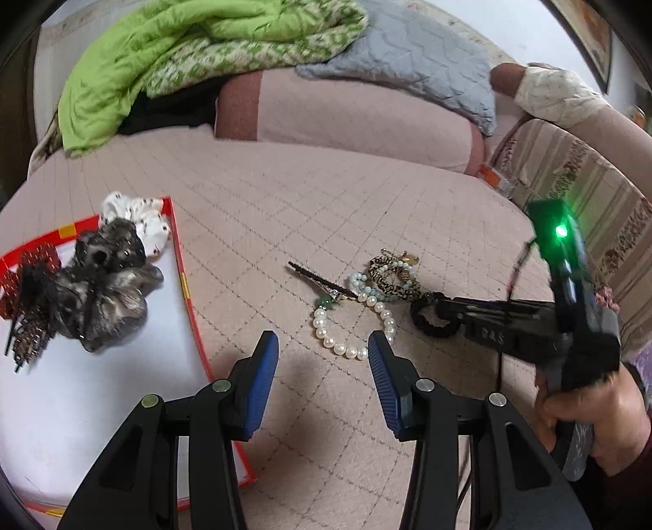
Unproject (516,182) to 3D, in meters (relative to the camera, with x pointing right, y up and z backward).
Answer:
(0.619, 0.292, -0.595)

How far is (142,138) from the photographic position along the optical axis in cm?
37.5

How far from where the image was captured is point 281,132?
1.644 feet

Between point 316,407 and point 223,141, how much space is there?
1.718ft

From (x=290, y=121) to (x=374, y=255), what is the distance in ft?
1.343

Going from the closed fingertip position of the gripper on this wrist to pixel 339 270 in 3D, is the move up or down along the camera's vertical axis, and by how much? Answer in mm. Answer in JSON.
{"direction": "up", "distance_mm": 38}

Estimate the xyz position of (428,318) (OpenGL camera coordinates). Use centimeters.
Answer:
(10.0, -4.3, -22.3)

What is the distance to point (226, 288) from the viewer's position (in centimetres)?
20.0

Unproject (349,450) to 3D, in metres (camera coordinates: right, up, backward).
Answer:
(0.016, -0.110, -0.127)

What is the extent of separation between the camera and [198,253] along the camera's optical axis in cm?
21.8

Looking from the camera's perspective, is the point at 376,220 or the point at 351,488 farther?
the point at 376,220

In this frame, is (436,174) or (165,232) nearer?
(165,232)

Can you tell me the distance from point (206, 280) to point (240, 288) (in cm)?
3.2

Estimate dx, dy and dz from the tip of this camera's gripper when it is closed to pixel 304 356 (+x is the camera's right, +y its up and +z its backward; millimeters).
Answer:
(-14, -25, -42)

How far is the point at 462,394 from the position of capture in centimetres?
16.5

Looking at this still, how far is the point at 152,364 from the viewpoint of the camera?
128 millimetres

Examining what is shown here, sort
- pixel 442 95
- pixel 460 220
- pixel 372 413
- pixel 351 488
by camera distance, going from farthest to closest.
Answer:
1. pixel 442 95
2. pixel 460 220
3. pixel 372 413
4. pixel 351 488

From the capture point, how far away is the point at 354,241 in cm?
28.2

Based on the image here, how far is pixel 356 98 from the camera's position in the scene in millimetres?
491

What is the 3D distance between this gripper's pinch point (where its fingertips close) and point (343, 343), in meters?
0.062

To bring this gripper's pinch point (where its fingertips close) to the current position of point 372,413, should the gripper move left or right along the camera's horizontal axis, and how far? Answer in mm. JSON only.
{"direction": "right", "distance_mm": 33}

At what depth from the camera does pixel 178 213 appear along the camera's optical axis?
254 mm

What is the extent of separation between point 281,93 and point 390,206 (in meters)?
0.365

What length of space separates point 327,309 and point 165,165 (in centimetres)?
35.9

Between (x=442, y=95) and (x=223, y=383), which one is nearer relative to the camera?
(x=223, y=383)

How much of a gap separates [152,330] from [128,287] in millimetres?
35

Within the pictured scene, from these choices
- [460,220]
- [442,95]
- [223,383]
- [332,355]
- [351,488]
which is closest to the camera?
[223,383]
